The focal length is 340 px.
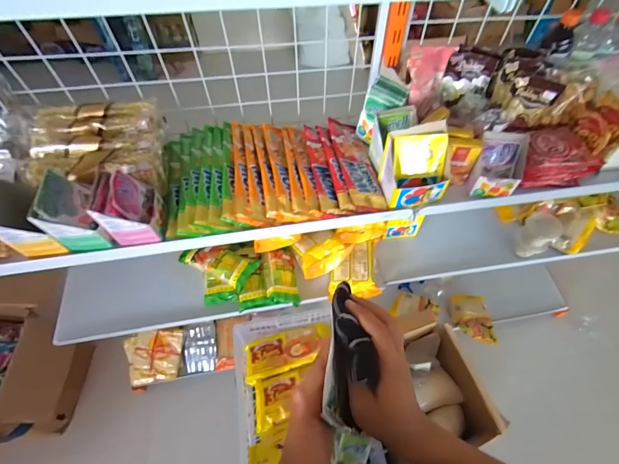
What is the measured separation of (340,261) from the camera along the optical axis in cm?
86.7

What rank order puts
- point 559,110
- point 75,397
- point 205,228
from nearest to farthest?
1. point 205,228
2. point 559,110
3. point 75,397

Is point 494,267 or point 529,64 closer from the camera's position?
point 529,64

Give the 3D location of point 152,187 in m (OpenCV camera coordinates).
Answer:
(-0.285, -0.080, 0.648)

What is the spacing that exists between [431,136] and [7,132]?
2.528ft

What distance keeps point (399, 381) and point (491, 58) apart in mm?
670

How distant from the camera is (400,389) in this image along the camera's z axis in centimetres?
31.3

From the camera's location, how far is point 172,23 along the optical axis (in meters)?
2.279

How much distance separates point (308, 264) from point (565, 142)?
0.617 m

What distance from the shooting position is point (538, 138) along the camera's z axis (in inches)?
26.42

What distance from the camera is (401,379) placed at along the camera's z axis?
0.320 meters

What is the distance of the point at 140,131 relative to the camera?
0.665 metres

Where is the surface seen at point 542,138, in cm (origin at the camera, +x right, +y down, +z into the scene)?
(48.5, -19.4, 67.0)

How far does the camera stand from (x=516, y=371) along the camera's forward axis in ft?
6.672

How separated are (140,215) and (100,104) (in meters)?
0.259

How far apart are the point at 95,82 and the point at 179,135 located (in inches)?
6.42

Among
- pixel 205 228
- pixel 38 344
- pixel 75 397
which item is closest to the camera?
pixel 205 228

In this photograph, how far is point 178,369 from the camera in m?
1.193

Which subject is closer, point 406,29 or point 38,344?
point 406,29

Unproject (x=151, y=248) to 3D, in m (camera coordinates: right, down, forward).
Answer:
(-0.471, 0.052, 1.053)

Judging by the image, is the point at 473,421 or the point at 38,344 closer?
the point at 473,421

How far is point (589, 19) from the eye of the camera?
665 mm

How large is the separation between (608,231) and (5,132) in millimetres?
1556
